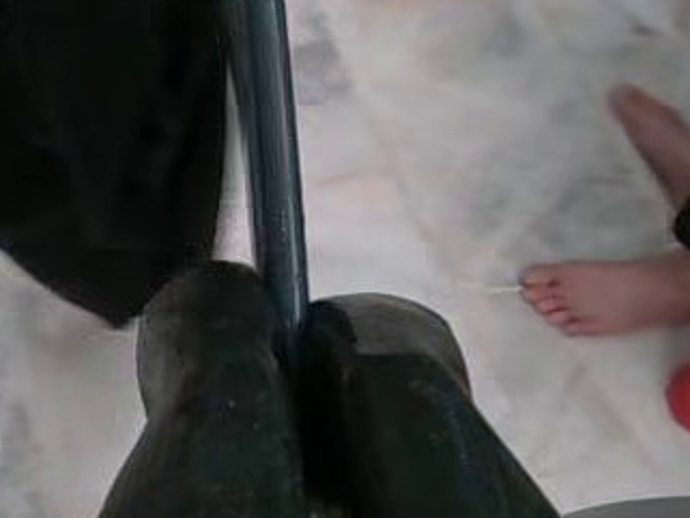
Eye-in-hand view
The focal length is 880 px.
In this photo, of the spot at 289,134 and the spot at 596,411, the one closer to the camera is the spot at 289,134.
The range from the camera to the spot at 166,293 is 9.7 centimetres.
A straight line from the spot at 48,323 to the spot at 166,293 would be 75.1 centimetres long.
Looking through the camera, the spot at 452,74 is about 109.4 centimetres away.
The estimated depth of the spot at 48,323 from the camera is 79.9 centimetres.
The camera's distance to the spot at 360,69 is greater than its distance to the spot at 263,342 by 96.3 centimetres.
